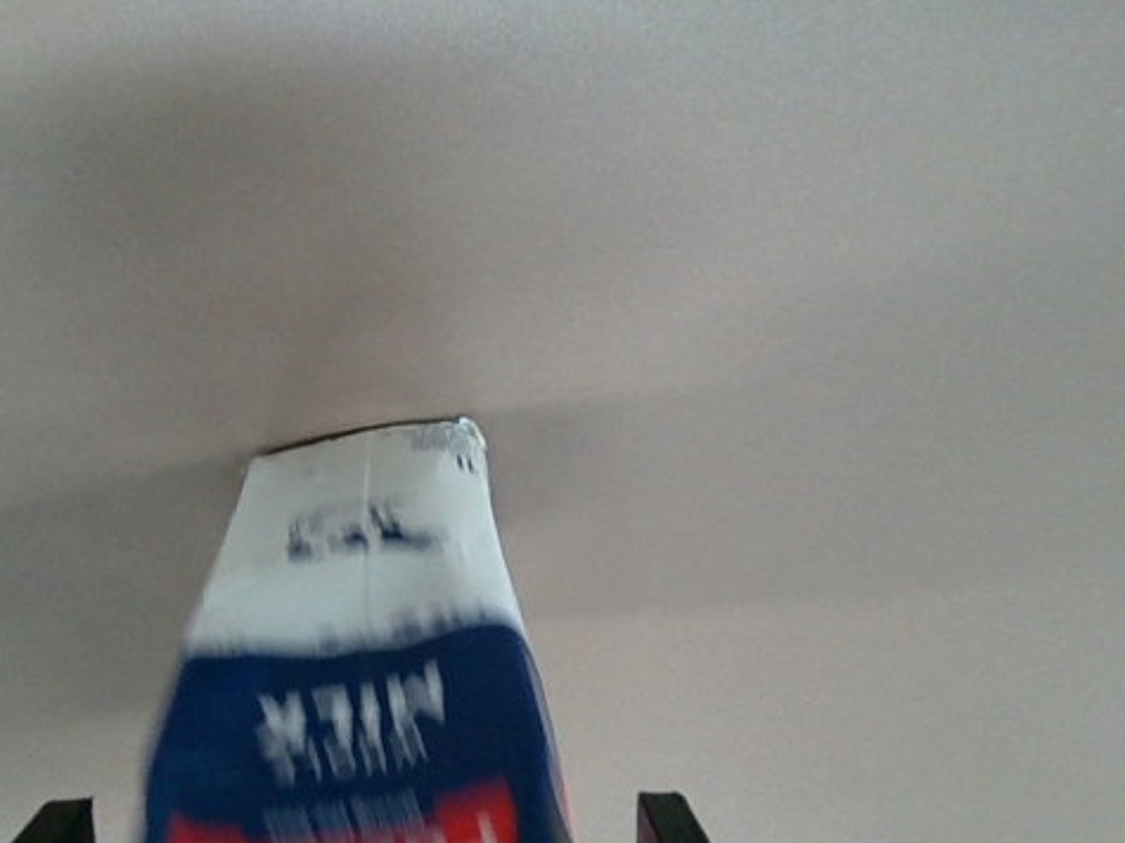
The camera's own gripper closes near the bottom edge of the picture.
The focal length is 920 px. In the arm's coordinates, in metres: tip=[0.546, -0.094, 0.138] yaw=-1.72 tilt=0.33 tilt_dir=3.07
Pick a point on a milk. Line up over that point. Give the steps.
Milk: at (351, 818)
Spot straight below the gripper: (367, 810)
Offset right in the picture ≈ -0.002 m
Offset up in the picture ≈ 0.011 m
Picture right, in the arm's axes = (cos(yaw), sin(yaw)) = (cos(-1.72), sin(-1.72)) = (-0.149, -0.989)
Picture up, in the arm's axes = (-sin(yaw), cos(yaw)) = (0.989, -0.149)
Move = offset right × picture right + offset up × picture up = -0.002 × (-0.149, -0.989) + 0.011 × (0.989, -0.149) = (0.011, 0.000) m
Target = tip + move = (0.546, -0.094) + (0.011, 0.000) = (0.557, -0.094) m
Distance to move = √(0.011² + 0.000²) = 0.011 m
Lined up already (within 0.02 m)? 0.011 < 0.02, so yes
